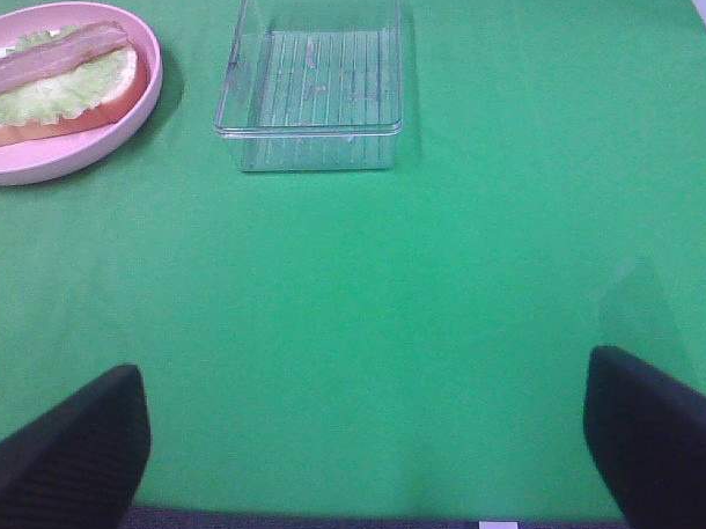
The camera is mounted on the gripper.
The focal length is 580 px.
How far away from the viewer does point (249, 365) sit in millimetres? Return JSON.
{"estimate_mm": 351}
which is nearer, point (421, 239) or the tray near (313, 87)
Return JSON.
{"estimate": "point (421, 239)"}
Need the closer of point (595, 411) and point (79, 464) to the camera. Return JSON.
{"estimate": "point (79, 464)"}
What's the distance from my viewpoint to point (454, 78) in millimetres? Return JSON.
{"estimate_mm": 479}
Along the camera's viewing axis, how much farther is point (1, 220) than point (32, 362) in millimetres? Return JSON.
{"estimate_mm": 61}
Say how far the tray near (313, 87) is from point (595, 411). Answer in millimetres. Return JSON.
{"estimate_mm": 415}
